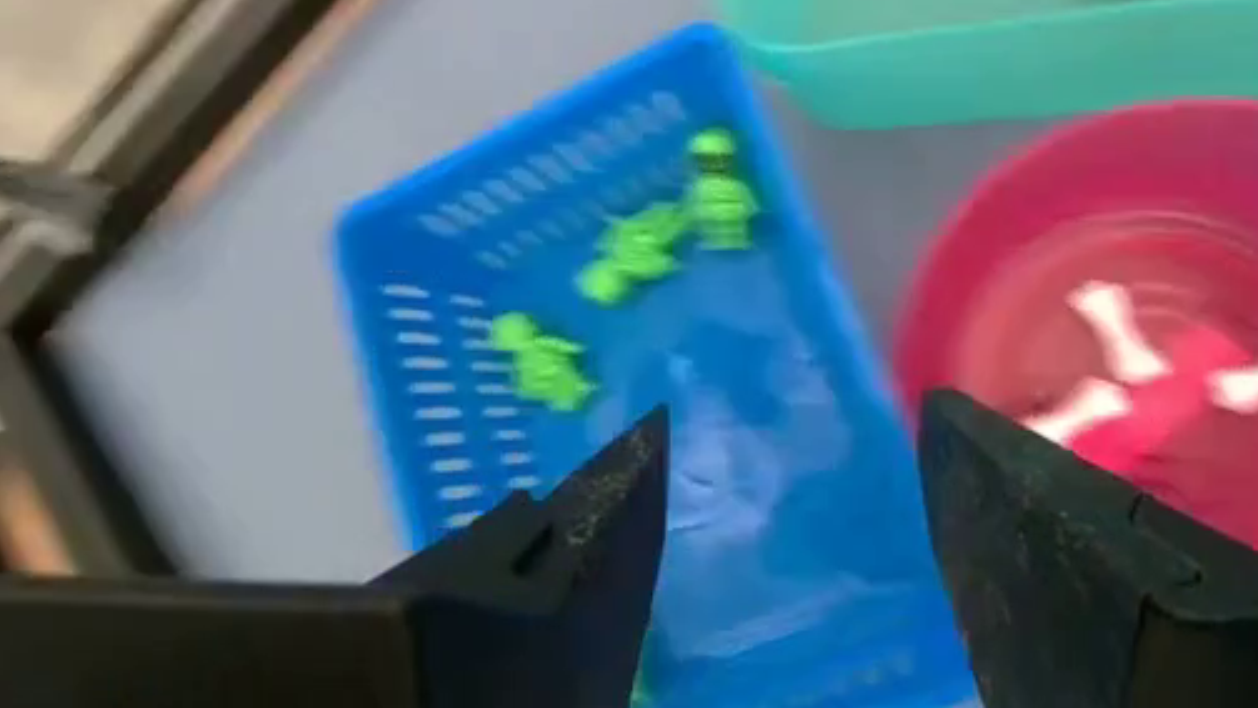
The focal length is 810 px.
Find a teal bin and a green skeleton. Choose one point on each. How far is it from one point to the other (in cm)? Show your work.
Teal bin: pixel (924, 3), depth ≈ 23.3 cm
Green skeleton: pixel (551, 381), depth ≈ 23.1 cm
Offset across the image ≈ 15.2 cm
Depth offset = 23.3 − 23.1 = 0.2 cm
Straight-line distance = √(offset across the image² + depth offset²) = √(15.2² + 0.2²) = 15.2 cm
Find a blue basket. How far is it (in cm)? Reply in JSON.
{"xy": [801, 626], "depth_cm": 20.9}
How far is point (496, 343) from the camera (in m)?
0.24
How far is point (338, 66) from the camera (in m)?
0.29
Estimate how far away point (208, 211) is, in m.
0.29
